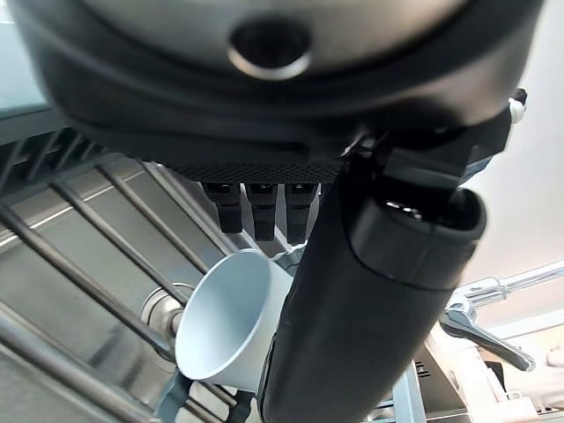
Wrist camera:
Of the surface at column 315, row 66 and the surface at column 285, row 317, the shallower in depth is the surface at column 315, row 66.
The distance between the camera and the surface at column 310, row 243 comes out to 70 millimeters.
From the camera's viewpoint, the closer of the surface at column 50, row 364 and the surface at column 361, row 398 is the surface at column 361, row 398.
From the lens, the surface at column 170, row 147 is about 54 millimeters away.
The estimated depth of the surface at column 270, row 54 from the camera is 42 millimeters.
